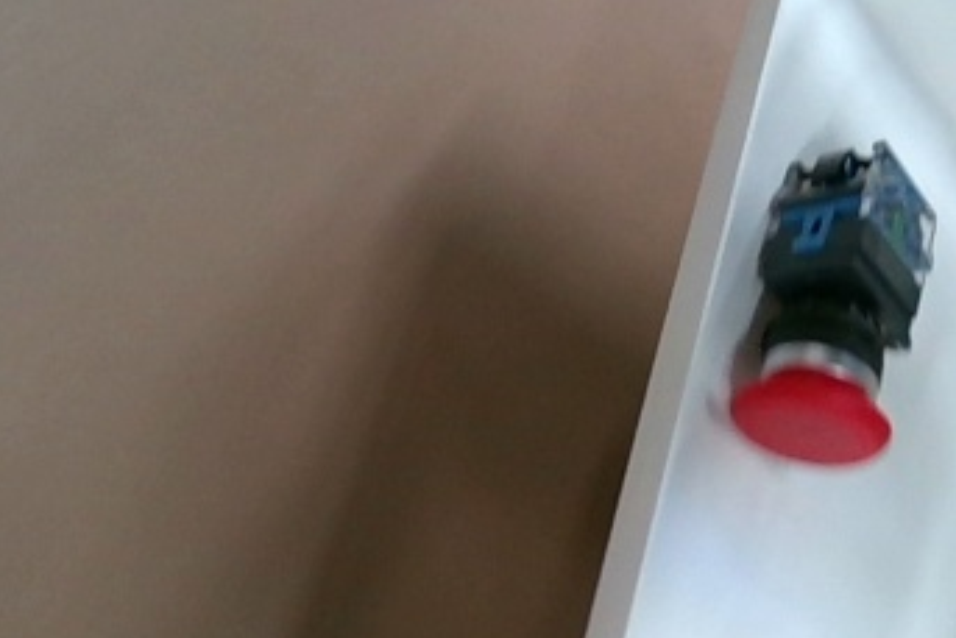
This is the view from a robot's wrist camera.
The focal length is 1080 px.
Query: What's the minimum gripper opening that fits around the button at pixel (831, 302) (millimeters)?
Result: 43mm.
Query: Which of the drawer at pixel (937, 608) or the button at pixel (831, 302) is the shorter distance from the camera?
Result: The button.
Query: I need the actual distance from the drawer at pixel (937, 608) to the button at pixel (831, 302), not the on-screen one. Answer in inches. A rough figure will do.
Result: 5in.
